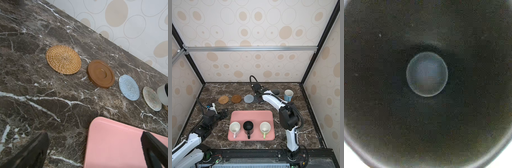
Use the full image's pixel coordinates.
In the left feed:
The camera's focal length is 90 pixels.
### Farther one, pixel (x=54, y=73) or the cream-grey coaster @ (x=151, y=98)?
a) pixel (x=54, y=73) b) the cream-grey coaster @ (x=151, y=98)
b

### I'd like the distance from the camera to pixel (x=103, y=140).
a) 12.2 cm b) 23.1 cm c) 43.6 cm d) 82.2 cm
b

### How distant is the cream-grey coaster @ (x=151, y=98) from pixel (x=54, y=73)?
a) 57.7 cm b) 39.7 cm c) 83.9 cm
b

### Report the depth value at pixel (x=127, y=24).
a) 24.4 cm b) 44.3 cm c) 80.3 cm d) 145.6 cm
b

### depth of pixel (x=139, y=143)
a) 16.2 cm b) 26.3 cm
b

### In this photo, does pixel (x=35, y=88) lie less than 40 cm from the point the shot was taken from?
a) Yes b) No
a

